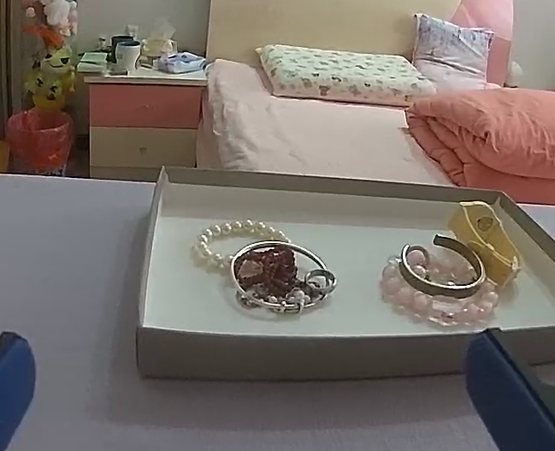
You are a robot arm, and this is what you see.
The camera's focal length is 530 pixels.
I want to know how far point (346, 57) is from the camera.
Somewhere near 209.5 centimetres.

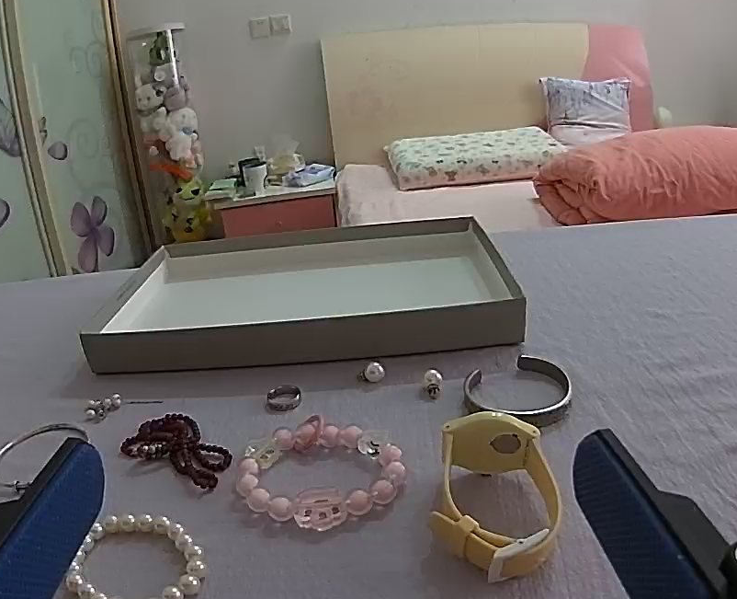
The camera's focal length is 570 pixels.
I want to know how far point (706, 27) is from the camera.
Somewhere near 222.3 centimetres.

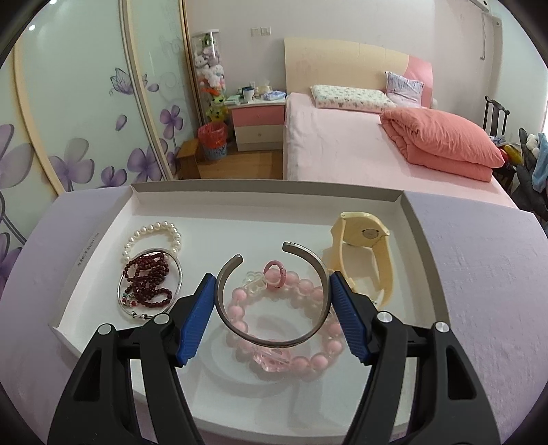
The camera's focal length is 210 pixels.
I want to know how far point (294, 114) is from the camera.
Somewhere near 128.8 centimetres.

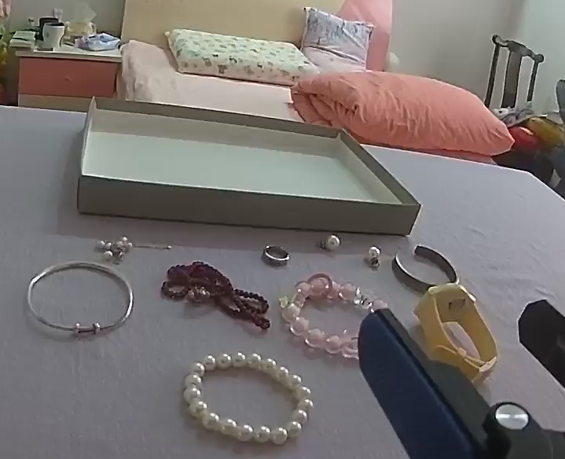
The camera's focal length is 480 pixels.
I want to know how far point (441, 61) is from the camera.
Somewhere near 293.4 centimetres.

